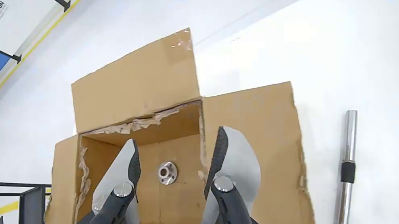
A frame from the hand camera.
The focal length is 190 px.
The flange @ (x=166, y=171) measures 50 mm across.
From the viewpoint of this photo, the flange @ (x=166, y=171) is 476 mm away.
